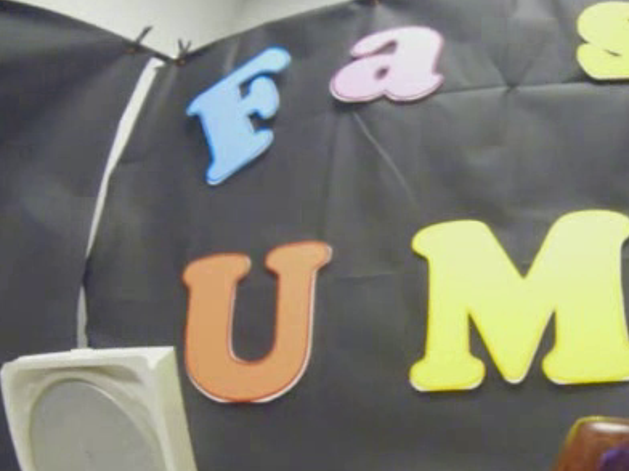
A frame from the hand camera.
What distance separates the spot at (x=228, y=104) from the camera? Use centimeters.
112.0 centimeters
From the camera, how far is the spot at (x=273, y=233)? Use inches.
37.4 inches
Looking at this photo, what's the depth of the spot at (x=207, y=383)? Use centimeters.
86.5 centimeters
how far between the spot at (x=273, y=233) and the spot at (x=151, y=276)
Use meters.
0.269 meters
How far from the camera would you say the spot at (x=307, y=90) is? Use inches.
42.2 inches
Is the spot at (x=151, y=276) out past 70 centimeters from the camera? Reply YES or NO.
YES
